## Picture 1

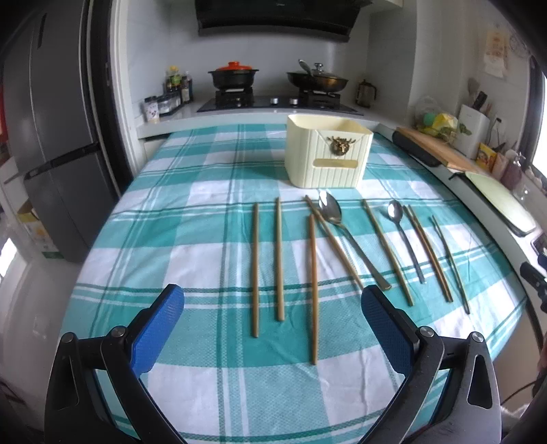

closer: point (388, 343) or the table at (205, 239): point (388, 343)
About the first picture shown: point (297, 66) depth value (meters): 1.034
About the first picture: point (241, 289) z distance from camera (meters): 0.247
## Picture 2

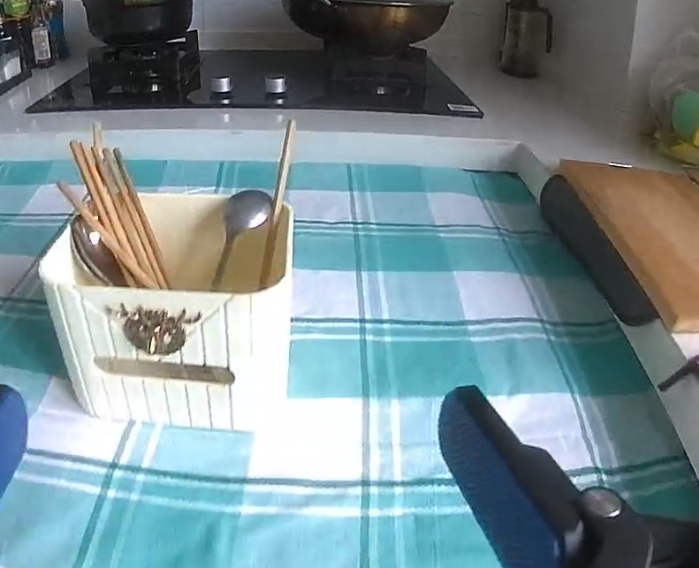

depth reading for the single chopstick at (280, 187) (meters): 0.401
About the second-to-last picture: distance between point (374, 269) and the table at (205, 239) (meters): 0.252
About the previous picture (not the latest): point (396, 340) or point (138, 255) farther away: point (138, 255)
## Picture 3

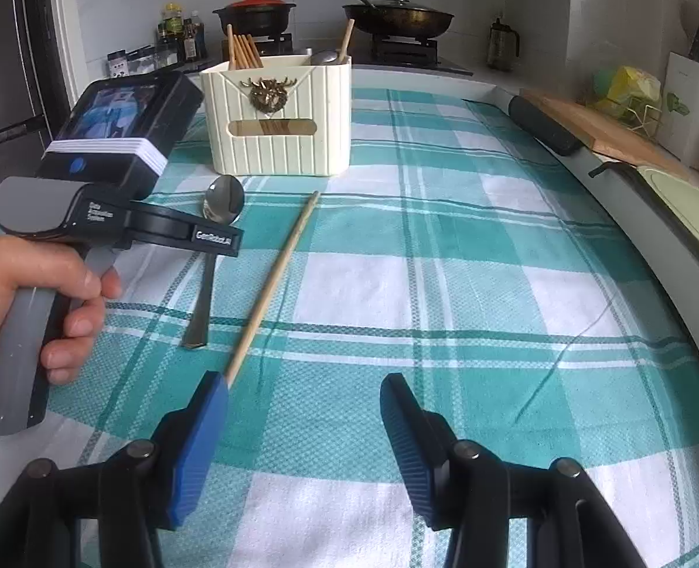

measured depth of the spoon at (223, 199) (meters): 0.317
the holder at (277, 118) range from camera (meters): 0.345
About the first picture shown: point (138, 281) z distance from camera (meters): 0.242
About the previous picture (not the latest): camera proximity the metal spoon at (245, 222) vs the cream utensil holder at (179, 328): cream utensil holder
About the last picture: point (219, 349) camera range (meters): 0.207
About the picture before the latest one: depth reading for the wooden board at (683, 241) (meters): 0.497
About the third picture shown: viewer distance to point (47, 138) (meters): 0.704
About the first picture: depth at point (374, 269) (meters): 0.271
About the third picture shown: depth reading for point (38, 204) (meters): 0.104
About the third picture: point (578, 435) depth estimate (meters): 0.167
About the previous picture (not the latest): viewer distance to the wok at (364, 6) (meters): 0.789
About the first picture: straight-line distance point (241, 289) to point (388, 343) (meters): 0.196
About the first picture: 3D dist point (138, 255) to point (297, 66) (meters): 1.336
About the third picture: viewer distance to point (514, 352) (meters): 0.215
